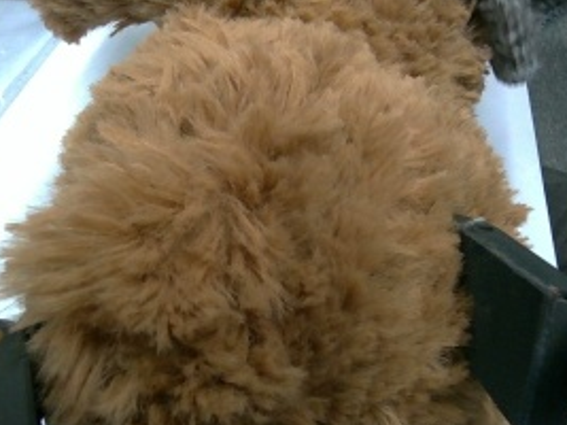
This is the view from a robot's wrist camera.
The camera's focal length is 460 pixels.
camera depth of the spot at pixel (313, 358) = 7 cm.
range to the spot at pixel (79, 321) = 6 cm.
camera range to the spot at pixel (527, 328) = 7 cm.
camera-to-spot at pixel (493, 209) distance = 10 cm.
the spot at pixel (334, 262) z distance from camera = 7 cm.
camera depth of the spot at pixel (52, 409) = 6 cm.
